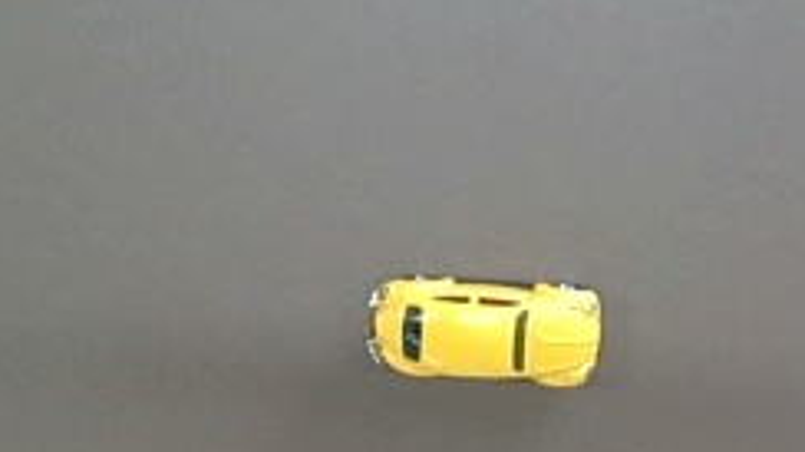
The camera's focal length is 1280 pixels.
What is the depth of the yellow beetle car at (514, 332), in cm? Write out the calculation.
Actual size ~ 10.6 cm
Edges: (372, 323), (599, 338)
Apparent size = sqrt((599 - 372)**2 + (338 - 323)**2) = 227 px
Distance = focal length * actual size / apparent size = 1280 * 10.6 / 227 = 59.8 cm
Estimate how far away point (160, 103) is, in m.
0.603
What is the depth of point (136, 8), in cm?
59.5
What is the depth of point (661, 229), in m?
0.614
